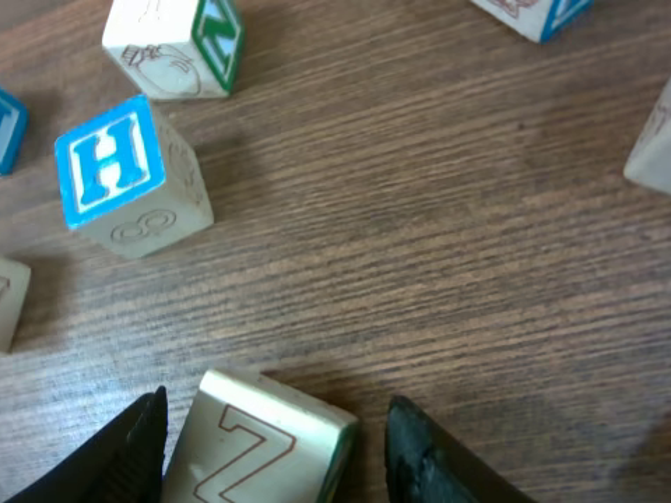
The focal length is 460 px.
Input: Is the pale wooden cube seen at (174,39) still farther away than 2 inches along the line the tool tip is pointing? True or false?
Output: True.
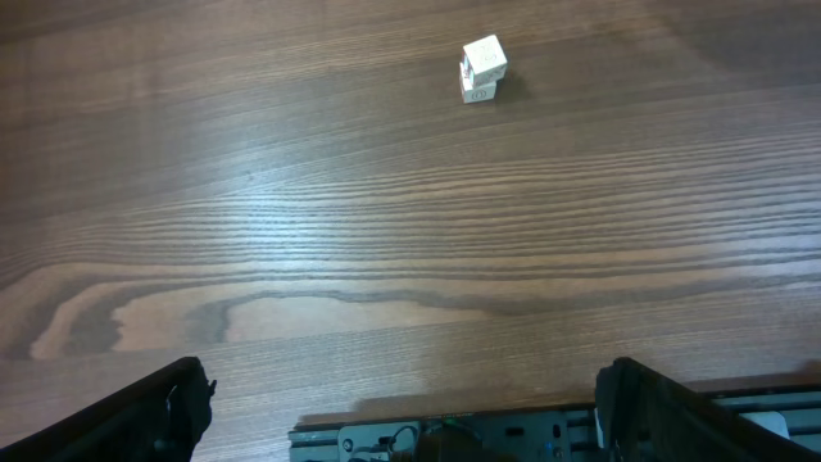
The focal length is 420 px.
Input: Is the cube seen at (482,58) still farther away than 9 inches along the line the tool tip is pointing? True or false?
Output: True.
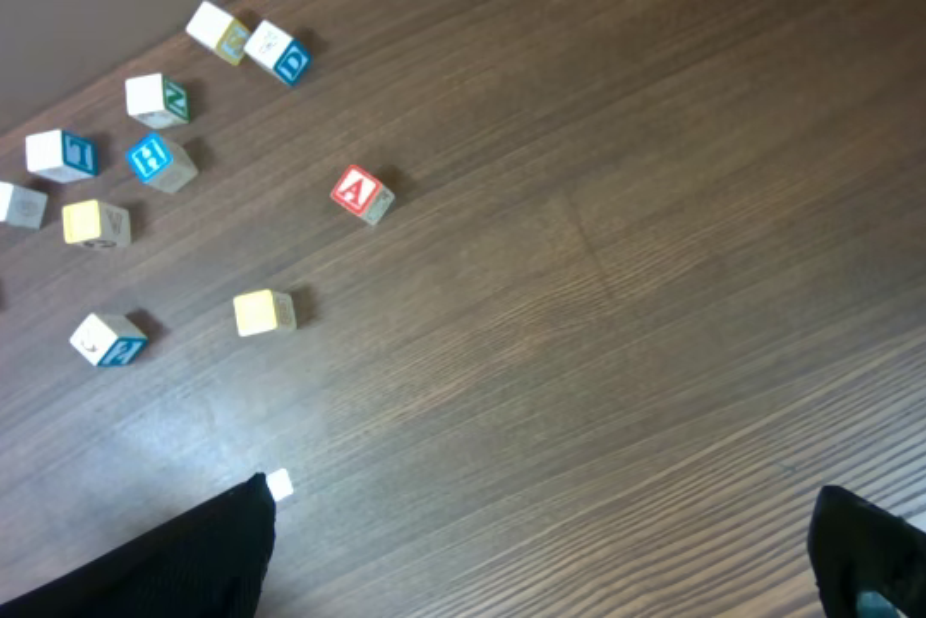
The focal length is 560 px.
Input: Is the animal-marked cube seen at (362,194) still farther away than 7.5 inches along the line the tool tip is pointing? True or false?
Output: True.
